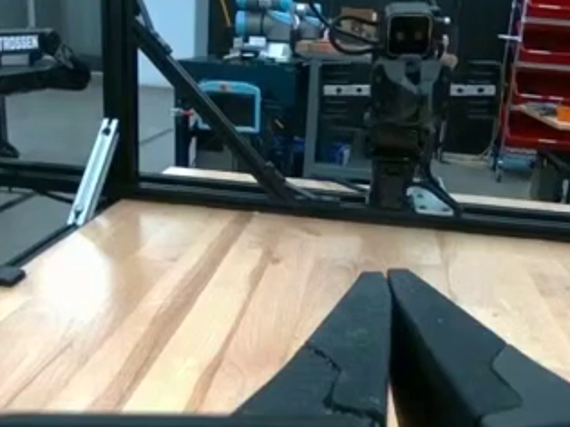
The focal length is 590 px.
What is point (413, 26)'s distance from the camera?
567 mm

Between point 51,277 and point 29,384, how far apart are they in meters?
0.17

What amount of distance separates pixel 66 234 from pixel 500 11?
13.868 ft

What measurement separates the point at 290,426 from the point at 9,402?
405 mm

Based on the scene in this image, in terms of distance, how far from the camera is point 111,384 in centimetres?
40.8

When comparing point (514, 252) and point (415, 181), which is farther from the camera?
point (415, 181)

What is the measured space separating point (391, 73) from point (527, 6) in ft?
13.17

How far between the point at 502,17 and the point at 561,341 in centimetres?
422.3

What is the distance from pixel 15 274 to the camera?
548 millimetres

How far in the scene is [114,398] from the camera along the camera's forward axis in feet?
1.29

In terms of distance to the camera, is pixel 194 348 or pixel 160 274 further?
pixel 160 274

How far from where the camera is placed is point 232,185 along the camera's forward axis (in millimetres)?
818

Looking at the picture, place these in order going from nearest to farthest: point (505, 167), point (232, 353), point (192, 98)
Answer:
point (232, 353) → point (192, 98) → point (505, 167)

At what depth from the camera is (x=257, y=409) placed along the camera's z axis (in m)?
0.06

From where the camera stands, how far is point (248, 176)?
33.95 inches

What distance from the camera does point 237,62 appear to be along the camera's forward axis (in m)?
2.81

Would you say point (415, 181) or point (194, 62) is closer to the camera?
point (415, 181)

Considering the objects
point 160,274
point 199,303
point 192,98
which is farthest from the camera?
point 192,98

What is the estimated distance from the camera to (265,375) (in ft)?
1.40

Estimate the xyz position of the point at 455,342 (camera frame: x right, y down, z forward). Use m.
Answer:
(0.022, 0.016, 0.074)

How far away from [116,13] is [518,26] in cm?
397.7

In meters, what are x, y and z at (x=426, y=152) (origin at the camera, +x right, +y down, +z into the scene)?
(0.179, -0.077, 0.729)

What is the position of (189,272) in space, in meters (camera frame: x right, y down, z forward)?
(-0.093, 0.057, 0.585)
